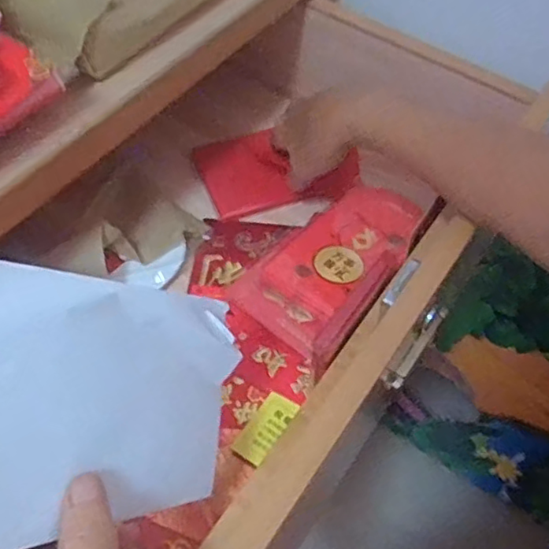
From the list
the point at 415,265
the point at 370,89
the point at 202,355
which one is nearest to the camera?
the point at 202,355

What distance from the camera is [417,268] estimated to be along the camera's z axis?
1.179ft

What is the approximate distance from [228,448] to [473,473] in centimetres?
76.7

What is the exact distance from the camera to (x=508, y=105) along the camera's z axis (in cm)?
46.3

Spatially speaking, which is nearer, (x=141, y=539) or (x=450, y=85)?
(x=141, y=539)

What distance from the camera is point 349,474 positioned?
3.771 feet

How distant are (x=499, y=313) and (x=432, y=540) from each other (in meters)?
0.610

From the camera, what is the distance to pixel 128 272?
483 mm

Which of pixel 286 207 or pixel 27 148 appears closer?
pixel 27 148

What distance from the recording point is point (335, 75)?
1.801ft

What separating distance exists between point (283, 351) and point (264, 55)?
30.0cm

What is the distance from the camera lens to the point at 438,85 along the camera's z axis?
1.618ft

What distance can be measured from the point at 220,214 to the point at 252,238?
0.038 m

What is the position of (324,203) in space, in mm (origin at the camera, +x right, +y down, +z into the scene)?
(45, -63, 539)

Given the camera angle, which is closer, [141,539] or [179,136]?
[141,539]

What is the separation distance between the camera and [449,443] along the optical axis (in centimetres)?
101.6

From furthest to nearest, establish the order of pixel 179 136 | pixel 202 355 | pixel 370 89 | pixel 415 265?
pixel 179 136 → pixel 370 89 → pixel 415 265 → pixel 202 355

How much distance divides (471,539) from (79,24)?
1073 millimetres

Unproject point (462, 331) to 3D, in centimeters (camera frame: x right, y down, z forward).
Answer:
(24.9, 7.6, 78.0)

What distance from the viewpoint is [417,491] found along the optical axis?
44.14 inches

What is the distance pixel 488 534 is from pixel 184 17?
1024 millimetres

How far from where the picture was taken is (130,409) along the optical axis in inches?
11.20

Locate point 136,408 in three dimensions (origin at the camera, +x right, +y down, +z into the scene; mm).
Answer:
(-63, 62, 289)
